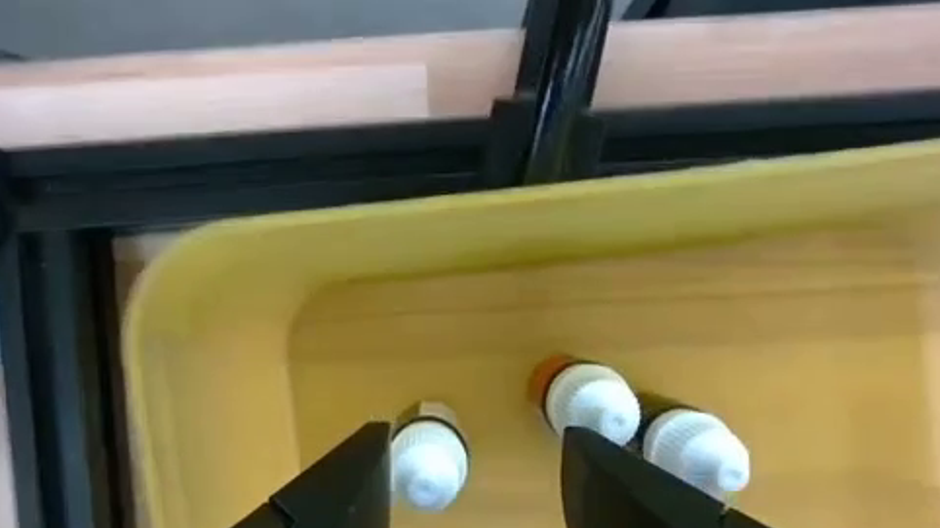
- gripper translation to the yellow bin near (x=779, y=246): right by 8 centimeters, up by 2 centimeters, forward by 7 centimeters
